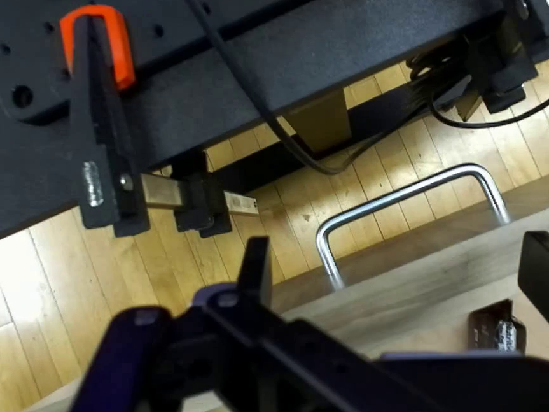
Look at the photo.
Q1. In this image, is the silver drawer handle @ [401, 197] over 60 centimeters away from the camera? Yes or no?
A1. no

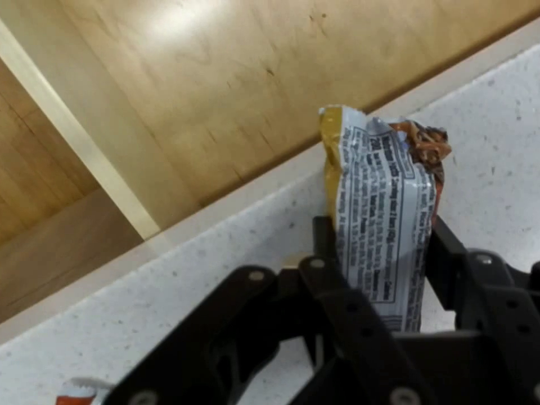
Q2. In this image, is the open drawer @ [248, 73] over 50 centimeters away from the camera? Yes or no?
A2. no

